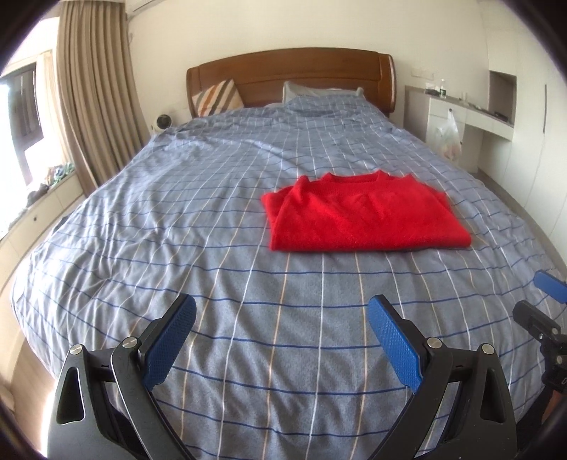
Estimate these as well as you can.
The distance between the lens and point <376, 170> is 0.516 metres.
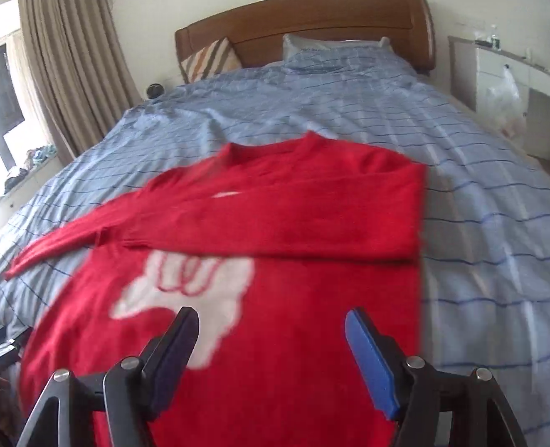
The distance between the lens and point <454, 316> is 0.130 metres.
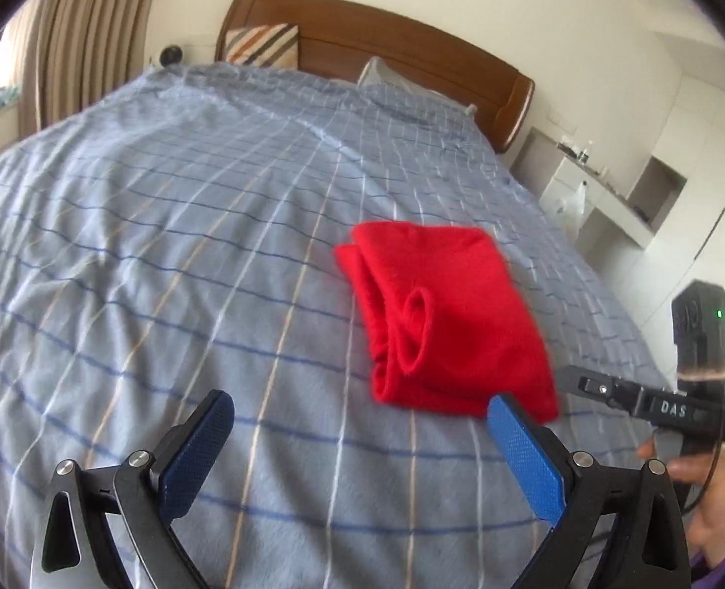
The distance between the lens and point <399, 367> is 0.191 metres.
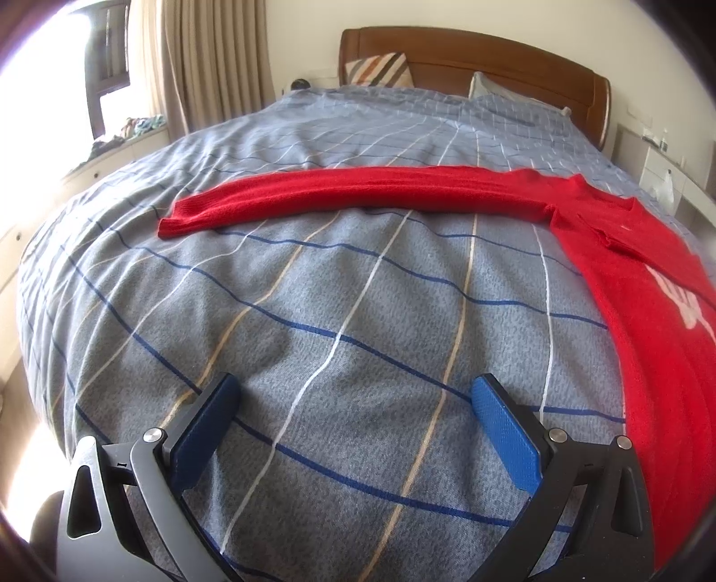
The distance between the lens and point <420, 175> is 0.233 metres.
